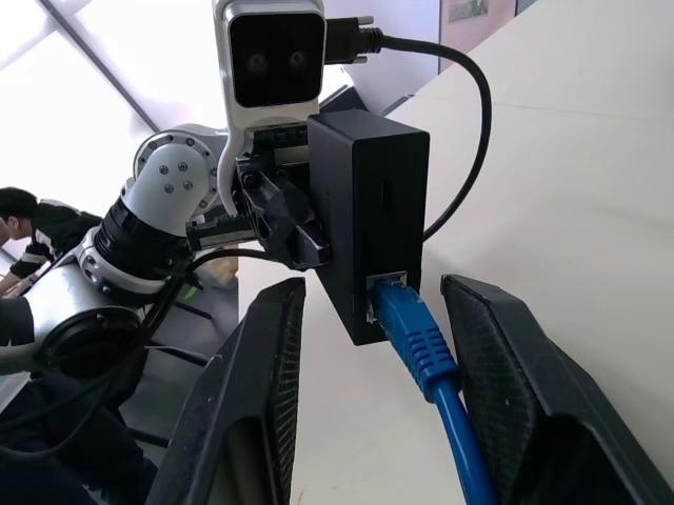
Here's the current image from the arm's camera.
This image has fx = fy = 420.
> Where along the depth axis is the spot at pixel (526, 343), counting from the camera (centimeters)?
Roughly 6.5 cm.
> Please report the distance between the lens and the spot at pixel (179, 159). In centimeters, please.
Around 25.3 cm.
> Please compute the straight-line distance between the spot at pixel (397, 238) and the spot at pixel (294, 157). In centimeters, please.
They're about 9.6 cm apart.
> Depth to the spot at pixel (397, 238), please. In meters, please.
0.111 m.
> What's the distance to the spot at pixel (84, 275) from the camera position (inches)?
Around 10.9 in.
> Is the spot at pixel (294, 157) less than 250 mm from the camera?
yes
